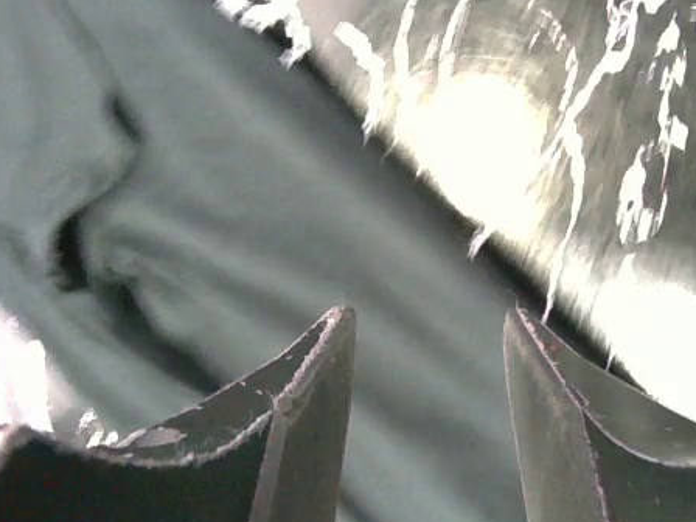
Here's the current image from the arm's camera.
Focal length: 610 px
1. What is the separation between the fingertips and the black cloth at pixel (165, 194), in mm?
Looks like 178 millimetres.
